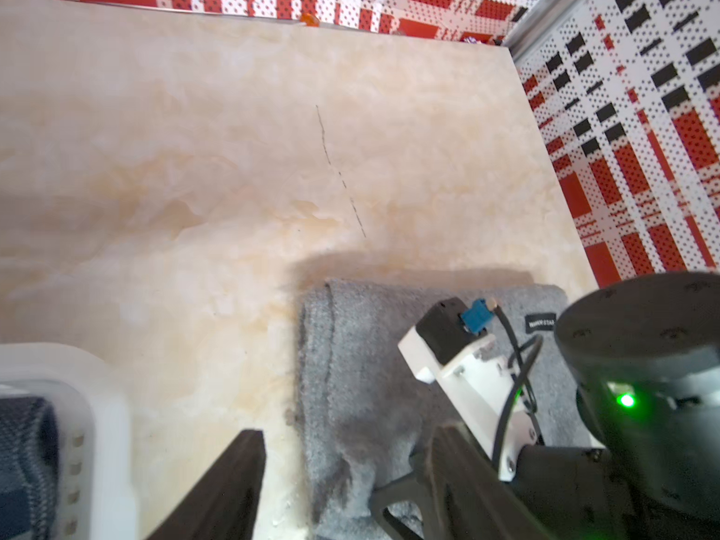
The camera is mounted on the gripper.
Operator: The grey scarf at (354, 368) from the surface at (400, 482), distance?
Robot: 8.1 centimeters
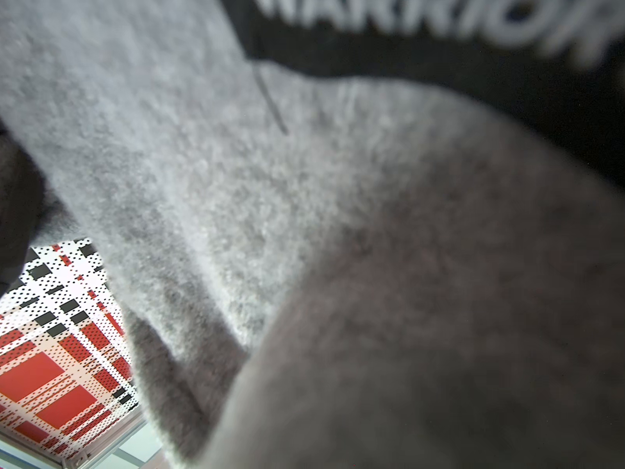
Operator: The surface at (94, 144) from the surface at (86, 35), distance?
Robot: 3.7 centimeters
